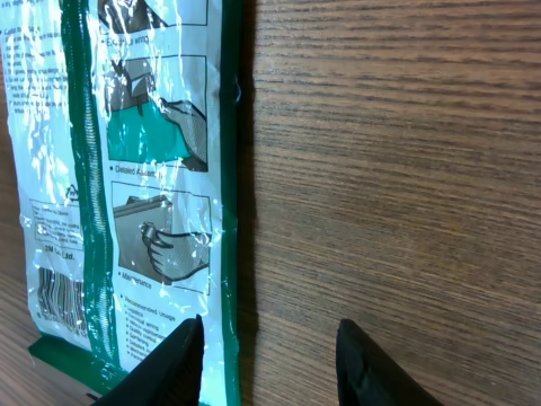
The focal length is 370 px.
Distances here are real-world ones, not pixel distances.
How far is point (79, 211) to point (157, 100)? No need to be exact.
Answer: 0.07 metres
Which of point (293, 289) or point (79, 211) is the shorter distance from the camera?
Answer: Point (293, 289)
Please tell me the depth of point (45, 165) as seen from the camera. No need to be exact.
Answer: 0.17 metres
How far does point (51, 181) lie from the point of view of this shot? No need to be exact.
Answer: 0.17 metres
